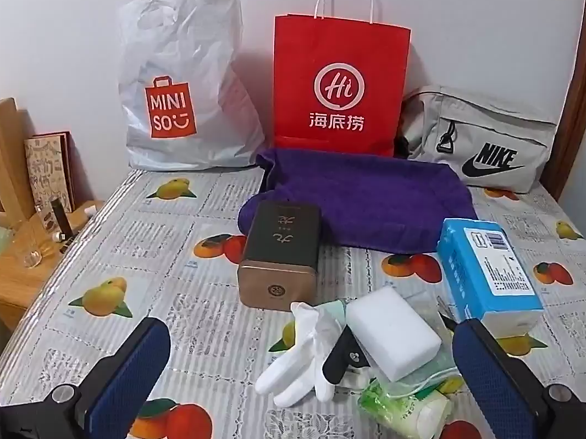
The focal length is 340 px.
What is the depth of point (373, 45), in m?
0.496
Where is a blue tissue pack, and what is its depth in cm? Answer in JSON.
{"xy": [488, 272], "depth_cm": 34.3}
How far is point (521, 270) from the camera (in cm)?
35.1
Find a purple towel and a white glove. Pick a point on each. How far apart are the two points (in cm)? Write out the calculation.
Purple towel: pixel (368, 198), depth ≈ 54.6 cm
White glove: pixel (304, 362), depth ≈ 26.8 cm
Offset in the image plane ≈ 18.7 cm
Depth offset = 54.6 - 26.8 = 27.8 cm
Straight-line distance = √(offset in the image plane² + depth offset²) = √(18.7² + 27.8²) = 33.5 cm
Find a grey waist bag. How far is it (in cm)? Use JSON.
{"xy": [483, 140], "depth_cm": 57.0}
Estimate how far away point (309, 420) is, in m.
0.261
